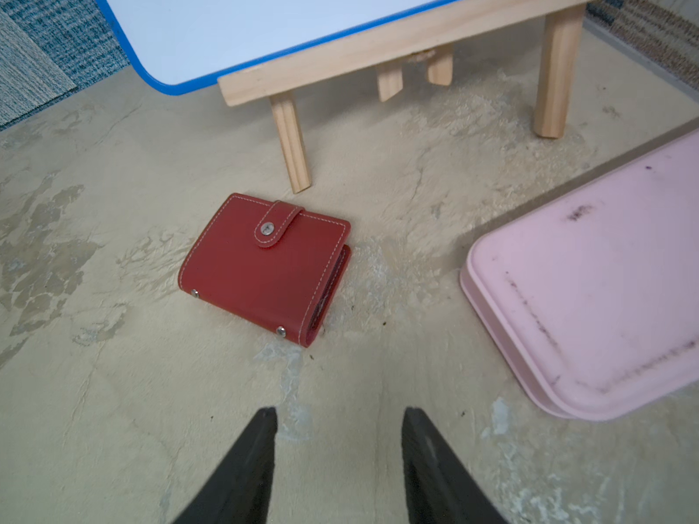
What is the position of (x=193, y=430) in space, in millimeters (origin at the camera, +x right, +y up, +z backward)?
(-96, -96, -177)

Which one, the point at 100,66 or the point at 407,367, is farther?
the point at 100,66

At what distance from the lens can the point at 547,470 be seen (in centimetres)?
14.1

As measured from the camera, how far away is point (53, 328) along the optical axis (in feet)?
0.75

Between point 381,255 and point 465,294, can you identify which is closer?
point 465,294

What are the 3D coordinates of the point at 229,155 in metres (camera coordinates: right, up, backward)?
(-0.113, 0.094, -0.272)

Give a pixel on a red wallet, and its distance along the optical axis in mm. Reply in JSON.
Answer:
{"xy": [268, 268], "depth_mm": 193}

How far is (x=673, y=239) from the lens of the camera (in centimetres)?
14.3

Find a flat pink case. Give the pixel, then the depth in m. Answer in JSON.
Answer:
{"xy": [633, 282], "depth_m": 0.139}

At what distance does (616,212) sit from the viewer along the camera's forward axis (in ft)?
0.50

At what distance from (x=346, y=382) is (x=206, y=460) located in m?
0.09

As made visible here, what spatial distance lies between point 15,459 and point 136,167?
238 mm

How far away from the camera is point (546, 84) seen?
0.19 m

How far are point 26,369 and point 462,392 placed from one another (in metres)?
0.32

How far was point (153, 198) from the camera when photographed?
268 mm

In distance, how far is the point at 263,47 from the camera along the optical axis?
16.6cm

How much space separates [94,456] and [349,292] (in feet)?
0.62

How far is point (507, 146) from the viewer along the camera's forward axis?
0.22m

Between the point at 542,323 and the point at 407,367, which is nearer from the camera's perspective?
the point at 542,323
